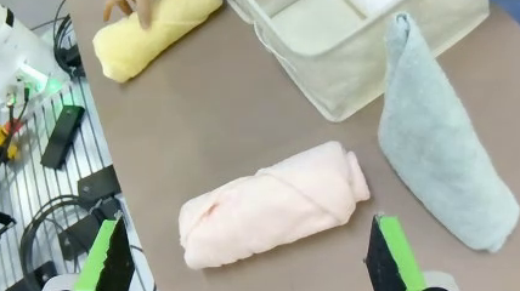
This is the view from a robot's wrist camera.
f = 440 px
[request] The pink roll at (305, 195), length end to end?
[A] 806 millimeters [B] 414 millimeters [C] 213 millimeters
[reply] C
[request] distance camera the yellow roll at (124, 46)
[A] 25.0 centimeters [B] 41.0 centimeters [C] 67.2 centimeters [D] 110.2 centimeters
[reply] C
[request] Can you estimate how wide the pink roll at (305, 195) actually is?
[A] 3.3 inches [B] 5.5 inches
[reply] A
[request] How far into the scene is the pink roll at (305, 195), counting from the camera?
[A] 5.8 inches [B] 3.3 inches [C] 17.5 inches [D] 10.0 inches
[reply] C
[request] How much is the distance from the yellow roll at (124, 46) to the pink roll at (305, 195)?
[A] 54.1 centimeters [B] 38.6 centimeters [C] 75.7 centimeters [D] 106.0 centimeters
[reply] B
